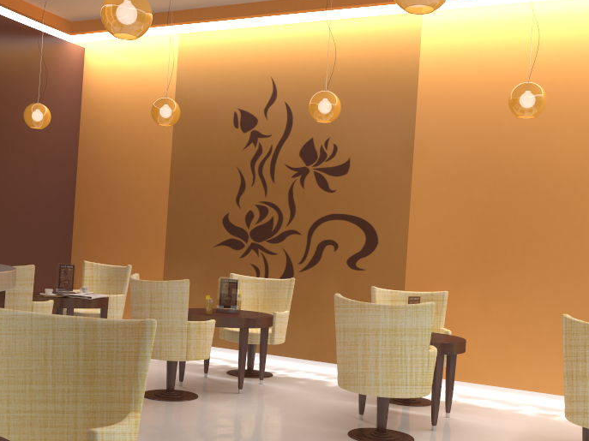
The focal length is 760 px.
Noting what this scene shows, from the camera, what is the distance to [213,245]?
901 centimetres

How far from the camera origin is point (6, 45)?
892 centimetres

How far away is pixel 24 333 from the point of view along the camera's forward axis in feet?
9.79

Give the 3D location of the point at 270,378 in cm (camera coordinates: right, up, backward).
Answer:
(-24, -159, -757)

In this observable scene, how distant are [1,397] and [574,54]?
6.24 metres

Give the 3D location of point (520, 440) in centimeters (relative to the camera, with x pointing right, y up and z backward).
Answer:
(169, -164, -563)

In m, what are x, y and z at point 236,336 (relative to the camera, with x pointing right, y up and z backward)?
(-0.58, -1.16, -7.55)

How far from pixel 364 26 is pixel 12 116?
426cm

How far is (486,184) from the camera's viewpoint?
760cm

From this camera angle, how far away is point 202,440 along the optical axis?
501 cm

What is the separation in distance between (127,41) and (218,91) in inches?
62.6

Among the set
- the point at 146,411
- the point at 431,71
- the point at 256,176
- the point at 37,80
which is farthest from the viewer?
the point at 37,80

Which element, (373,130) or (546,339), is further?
(373,130)

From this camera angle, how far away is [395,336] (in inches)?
201

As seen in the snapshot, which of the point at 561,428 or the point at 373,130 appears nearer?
the point at 561,428

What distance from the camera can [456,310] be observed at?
7.65 meters

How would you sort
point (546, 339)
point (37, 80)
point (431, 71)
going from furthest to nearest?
point (37, 80) > point (431, 71) > point (546, 339)

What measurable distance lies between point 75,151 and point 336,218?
3861 millimetres

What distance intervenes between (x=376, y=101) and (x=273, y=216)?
1.73 m

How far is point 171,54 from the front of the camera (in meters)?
9.47

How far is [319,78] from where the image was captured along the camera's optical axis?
852 cm

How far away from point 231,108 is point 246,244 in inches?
64.1

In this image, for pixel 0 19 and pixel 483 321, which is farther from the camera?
pixel 0 19
